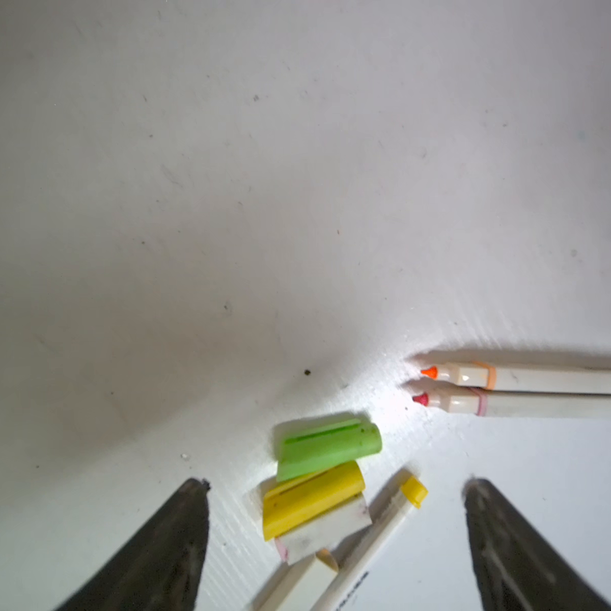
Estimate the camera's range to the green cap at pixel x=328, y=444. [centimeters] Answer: About 13 centimeters
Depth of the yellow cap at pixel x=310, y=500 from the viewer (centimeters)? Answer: About 13 centimeters
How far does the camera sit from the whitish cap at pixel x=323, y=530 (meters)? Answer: About 0.14 meters
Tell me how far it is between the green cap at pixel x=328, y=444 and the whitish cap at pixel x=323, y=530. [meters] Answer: About 0.03 meters
